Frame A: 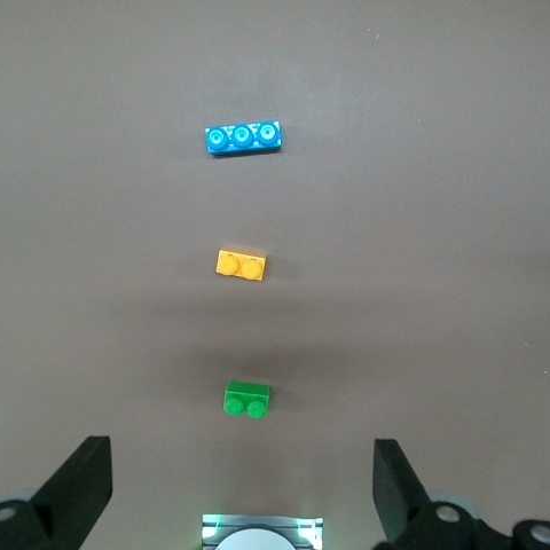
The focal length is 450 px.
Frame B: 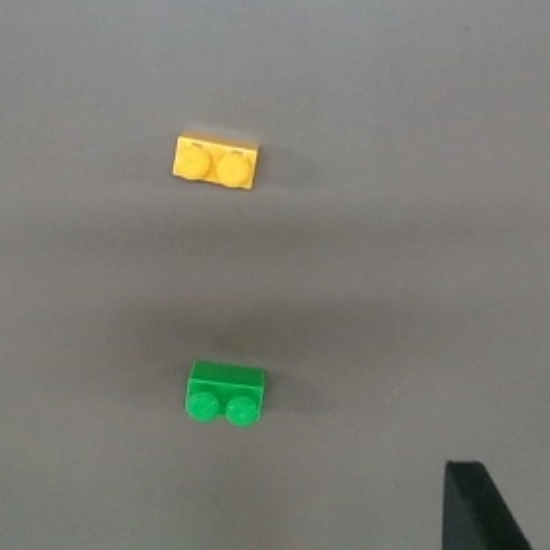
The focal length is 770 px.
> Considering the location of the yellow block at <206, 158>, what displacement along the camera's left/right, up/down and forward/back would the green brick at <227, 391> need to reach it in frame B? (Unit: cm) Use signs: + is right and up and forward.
(-1.5, 19.0, -3.6)
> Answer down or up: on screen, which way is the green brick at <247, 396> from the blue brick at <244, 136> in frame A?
down
